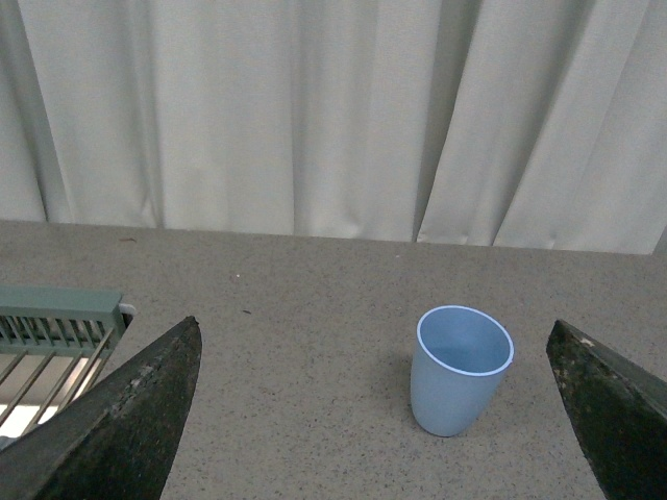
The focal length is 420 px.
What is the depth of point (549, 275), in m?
0.618
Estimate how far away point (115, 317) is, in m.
0.497
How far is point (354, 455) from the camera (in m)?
0.364
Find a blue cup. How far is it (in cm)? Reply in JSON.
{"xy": [459, 381], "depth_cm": 31.9}
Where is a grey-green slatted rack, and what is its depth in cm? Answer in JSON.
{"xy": [58, 313], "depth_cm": 48.7}
